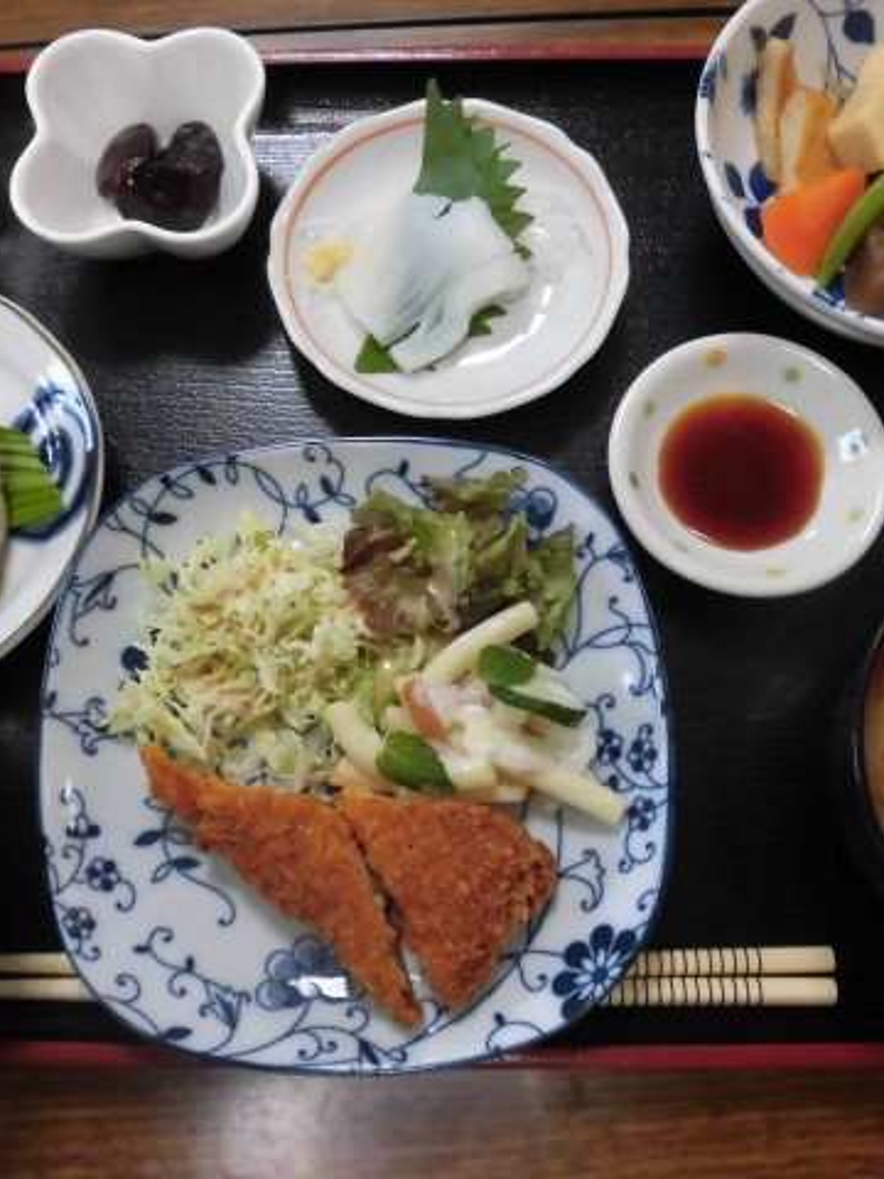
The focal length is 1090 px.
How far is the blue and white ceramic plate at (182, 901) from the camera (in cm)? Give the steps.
Opposite edges: (40, 753), (673, 753)
True span ≈ 17.2 cm
Span in the image = 673 − 40 = 633 px
Distance = focal length × true span / span in the image = 1090 × 17.2 / 633 = 29.6 cm
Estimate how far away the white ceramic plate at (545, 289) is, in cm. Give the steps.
Opposite edges: (267, 260), (630, 260)
True span ≈ 11.1 cm
Span in the image = 630 − 267 = 363 px
Distance = focal length × true span / span in the image = 1090 × 11.1 / 363 = 33.3 cm
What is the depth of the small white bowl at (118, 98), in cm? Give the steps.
Opposite edges: (9, 178), (260, 178)
True span ≈ 7.6 cm
Span in the image = 260 − 9 = 251 px
Distance = focal length × true span / span in the image = 1090 × 7.6 / 251 = 33.0 cm
